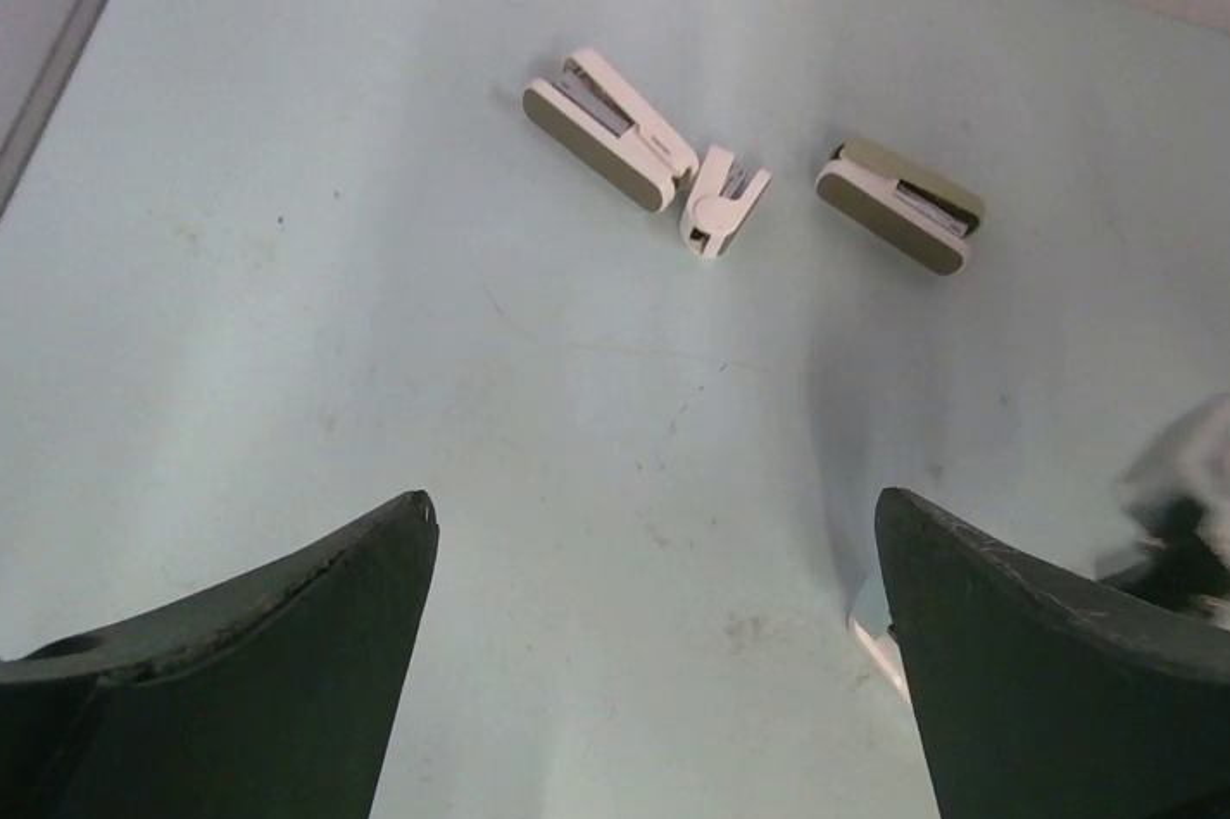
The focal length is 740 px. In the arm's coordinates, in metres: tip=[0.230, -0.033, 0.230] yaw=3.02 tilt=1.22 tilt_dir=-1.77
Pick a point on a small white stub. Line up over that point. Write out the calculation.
Small white stub: pixel (721, 178)
Spot straight below the gripper: (564, 599)
Offset right in the image ≈ 0.080 m
Offset up in the image ≈ 0.235 m
Image right, in the arm's axes = (cos(yaw), sin(yaw)) = (cos(3.02), sin(3.02)) = (-0.993, 0.121)
Image up, in the arm's axes = (-sin(yaw), cos(yaw)) = (-0.121, -0.993)
Move = offset right × image right + offset up × image up = 0.080 × (-0.993, 0.121) + 0.235 × (-0.121, -0.993) = (-0.108, -0.224) m
Goal = tip + move = (0.230, -0.033) + (-0.108, -0.224) = (0.122, -0.257) m
Distance to move = √((-0.108)² + (-0.224)²) = 0.249 m
Lined up before moving (within 0.02 m)? 0.249 ≥ 0.02, so no
